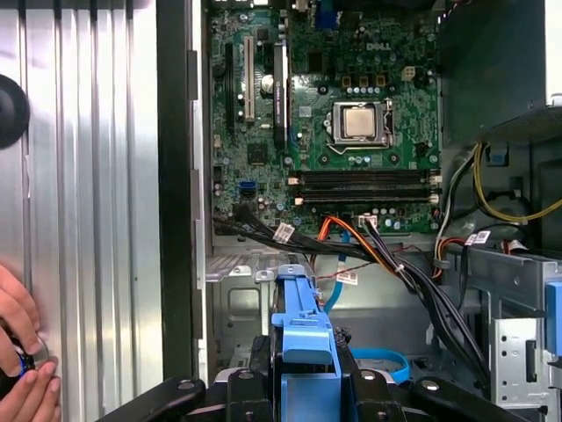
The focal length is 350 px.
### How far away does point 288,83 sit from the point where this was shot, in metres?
0.307

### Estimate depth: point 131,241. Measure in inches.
15.4

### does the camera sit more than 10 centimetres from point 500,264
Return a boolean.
true

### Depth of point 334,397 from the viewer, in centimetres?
11.8

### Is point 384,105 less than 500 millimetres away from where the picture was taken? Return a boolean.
true

